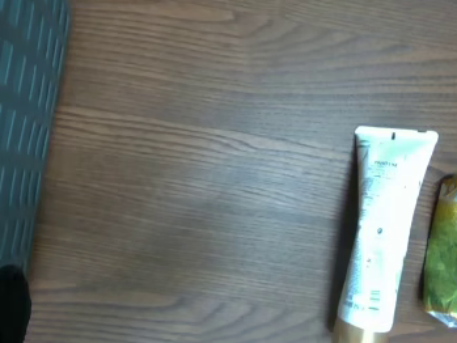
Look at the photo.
1. Report fingertip-to-tube range. Round it. Write numbers in words.
thirteen inches
